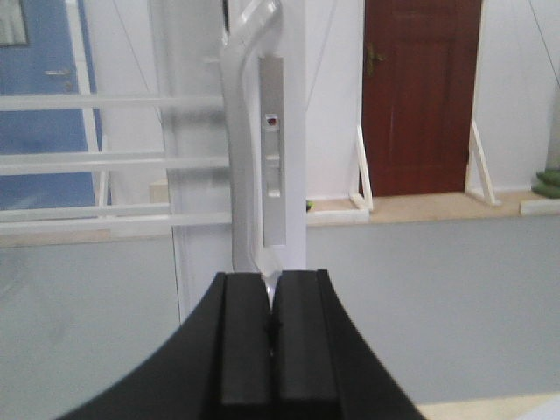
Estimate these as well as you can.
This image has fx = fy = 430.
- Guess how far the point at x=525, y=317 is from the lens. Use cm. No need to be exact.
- roughly 183 cm
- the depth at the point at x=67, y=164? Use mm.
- roughly 493 mm
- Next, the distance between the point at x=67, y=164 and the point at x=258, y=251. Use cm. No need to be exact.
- roughly 24 cm
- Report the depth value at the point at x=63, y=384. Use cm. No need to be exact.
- roughly 147 cm
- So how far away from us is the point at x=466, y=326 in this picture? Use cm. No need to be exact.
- roughly 176 cm
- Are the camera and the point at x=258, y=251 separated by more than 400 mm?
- yes
